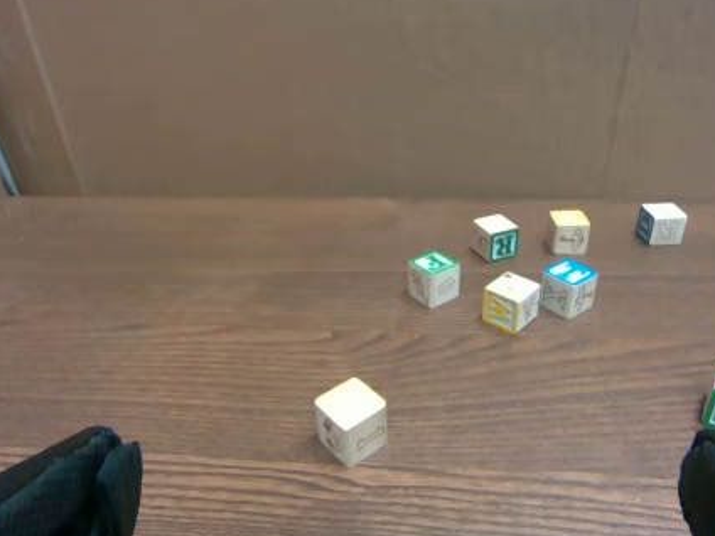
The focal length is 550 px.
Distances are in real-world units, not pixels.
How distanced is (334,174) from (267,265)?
0.609 ft

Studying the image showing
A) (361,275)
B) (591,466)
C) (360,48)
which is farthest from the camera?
(360,48)

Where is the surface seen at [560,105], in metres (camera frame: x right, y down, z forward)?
(0.211, -0.169, 0.555)

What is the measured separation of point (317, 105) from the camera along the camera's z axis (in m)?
0.609

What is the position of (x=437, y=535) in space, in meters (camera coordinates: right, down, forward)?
(0.039, 0.129, 0.262)

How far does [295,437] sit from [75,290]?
10.91 inches

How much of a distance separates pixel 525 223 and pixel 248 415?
13.52 inches

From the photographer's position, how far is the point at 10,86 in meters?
0.698

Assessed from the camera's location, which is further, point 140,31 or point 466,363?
point 140,31

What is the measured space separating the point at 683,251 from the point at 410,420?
1.057ft

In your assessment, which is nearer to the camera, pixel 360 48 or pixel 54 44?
pixel 360 48

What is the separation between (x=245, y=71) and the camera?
609 mm

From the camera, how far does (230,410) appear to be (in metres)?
0.347

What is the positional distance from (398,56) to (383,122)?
0.234 feet

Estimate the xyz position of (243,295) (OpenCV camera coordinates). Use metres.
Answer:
(-0.094, 0.023, 0.461)

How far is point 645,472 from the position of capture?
282mm

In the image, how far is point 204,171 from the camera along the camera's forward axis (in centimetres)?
68.4

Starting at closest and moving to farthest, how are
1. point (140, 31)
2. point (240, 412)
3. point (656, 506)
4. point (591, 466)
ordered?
point (656, 506) < point (591, 466) < point (240, 412) < point (140, 31)

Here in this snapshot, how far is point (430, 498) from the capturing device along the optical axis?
28.1cm

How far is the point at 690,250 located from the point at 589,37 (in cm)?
22.6

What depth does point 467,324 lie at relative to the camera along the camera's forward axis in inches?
16.04

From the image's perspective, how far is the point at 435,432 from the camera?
1.047 ft

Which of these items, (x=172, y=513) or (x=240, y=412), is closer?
(x=172, y=513)
